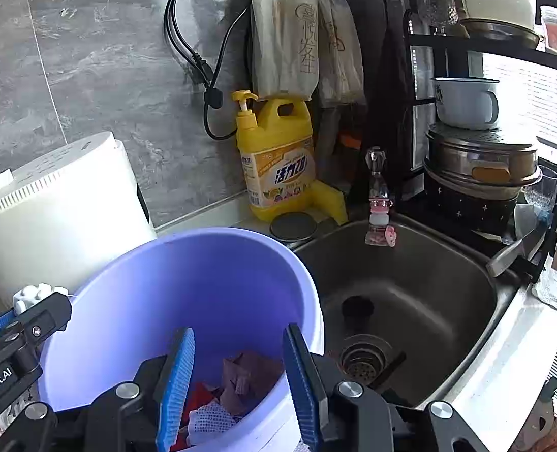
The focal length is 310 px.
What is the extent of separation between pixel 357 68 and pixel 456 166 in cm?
25.6

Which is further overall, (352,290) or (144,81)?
(352,290)

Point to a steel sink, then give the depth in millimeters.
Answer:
(404,289), 559 millimeters

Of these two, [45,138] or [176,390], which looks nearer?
[176,390]

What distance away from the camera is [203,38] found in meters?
0.449

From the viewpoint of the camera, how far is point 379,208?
0.435 m

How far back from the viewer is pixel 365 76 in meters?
0.550

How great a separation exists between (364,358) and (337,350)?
5.0cm

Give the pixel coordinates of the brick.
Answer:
(33,295)

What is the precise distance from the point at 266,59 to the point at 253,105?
0.279 feet

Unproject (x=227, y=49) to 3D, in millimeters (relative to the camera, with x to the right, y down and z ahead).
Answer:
(-78, -312, 479)

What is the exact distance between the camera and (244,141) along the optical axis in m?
0.505

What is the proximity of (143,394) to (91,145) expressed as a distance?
0.943 feet

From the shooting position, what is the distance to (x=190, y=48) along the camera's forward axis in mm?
433

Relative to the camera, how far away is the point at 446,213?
488 millimetres

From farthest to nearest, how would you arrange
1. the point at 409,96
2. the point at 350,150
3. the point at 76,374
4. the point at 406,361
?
the point at 350,150, the point at 409,96, the point at 406,361, the point at 76,374

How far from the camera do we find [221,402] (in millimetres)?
254

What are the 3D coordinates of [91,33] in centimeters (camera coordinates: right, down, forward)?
(-26.7, -30.3, 34.5)

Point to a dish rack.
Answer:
(518,51)

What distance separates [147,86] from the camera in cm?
43.1
